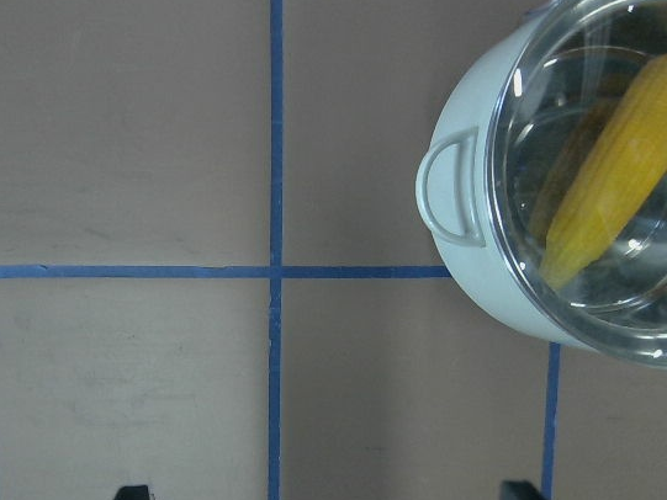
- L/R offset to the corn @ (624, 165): 22.1 centimetres to the right.
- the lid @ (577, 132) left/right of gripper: Right.
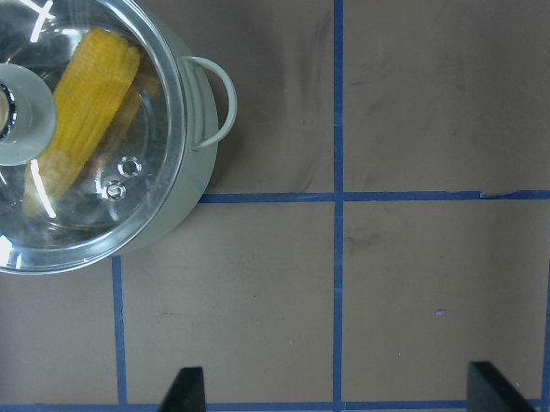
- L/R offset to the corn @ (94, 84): 18.7 centimetres to the left.
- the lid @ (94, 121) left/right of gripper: Left.
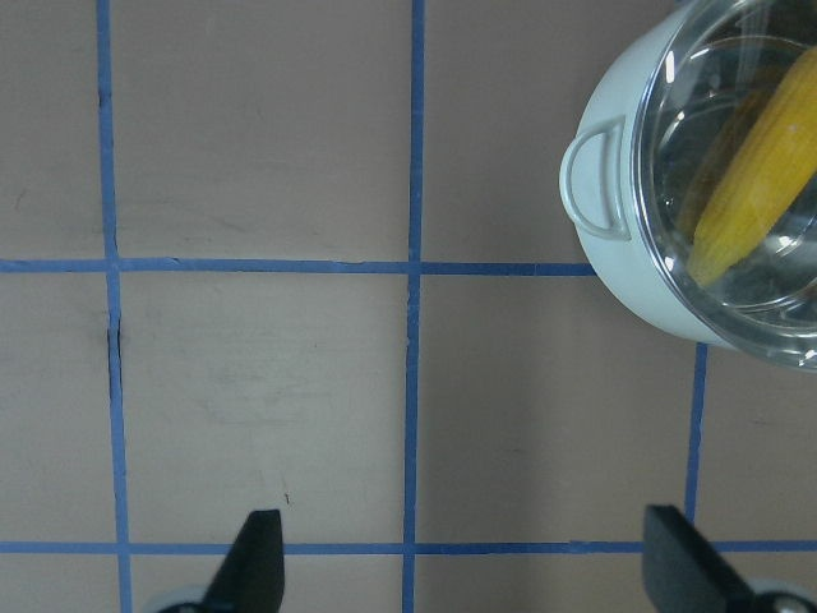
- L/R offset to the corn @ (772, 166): 22.2 centimetres to the right.
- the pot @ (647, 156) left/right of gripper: Right.
